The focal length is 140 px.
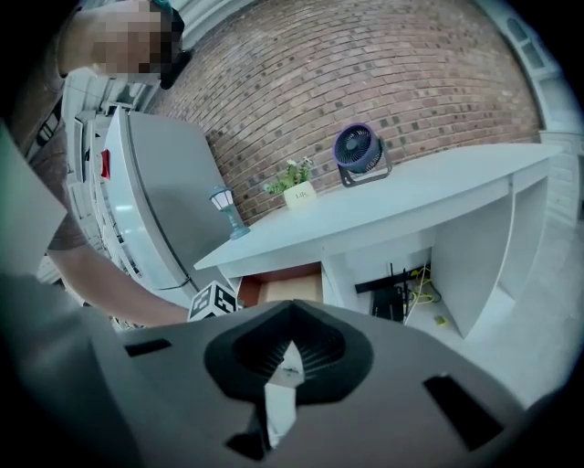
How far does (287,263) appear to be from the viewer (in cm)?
30.6

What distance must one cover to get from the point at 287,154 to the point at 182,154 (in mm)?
561

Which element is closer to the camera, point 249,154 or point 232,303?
point 232,303

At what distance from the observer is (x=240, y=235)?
43.2cm

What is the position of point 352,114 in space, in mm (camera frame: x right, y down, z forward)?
(303, -602, 543)

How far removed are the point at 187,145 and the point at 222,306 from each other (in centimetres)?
83.5

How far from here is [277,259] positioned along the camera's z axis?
12.11 inches

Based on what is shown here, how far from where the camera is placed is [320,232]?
0.195m

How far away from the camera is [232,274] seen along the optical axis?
0.380 m

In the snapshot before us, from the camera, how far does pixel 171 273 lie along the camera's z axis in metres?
0.381

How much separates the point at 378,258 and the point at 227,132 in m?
1.196

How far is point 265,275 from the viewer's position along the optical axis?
18.65 inches

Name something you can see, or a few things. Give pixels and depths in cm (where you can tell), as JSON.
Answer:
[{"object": "blue lamp", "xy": [225, 210], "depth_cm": 42.2}, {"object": "small potted plant", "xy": [297, 189], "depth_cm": 48.9}, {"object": "grey cabinet", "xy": [160, 210]}, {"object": "blue fan", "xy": [358, 151], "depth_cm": 35.9}]

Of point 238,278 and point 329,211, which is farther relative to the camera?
point 238,278

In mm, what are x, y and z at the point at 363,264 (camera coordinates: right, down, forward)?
(410, 187, 740)

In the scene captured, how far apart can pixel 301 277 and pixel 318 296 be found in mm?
90

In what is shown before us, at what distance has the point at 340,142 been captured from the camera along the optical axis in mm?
405

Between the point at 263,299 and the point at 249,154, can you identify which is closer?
the point at 263,299
